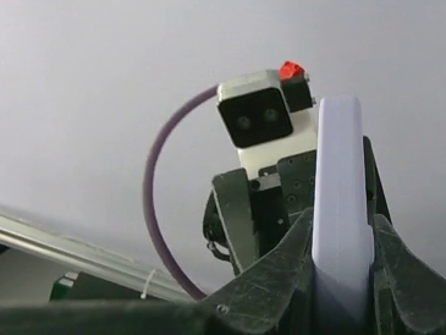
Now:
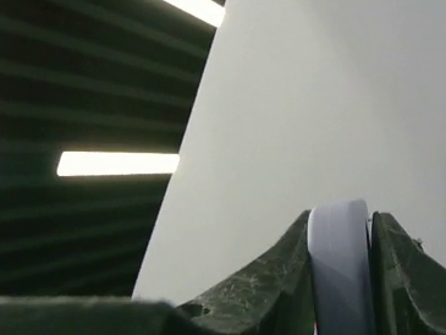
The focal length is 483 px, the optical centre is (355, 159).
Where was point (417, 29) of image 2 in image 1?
out of view
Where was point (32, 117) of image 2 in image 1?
out of view
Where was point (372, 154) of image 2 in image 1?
out of view
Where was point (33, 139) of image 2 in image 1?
out of view
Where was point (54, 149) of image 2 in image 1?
out of view
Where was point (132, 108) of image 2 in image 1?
out of view
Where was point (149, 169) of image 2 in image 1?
out of view
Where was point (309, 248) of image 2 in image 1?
on the gripper
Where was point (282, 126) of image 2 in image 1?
out of view
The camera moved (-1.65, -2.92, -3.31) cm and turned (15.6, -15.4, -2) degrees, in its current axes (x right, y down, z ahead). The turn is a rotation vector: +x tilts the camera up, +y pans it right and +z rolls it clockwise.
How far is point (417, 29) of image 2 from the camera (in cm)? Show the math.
Same point in image 1: out of view, so can't triangulate
Depth ≈ 78.2 cm
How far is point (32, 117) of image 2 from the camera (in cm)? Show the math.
Same point in image 1: out of view, so can't triangulate
Depth ≈ 202.9 cm
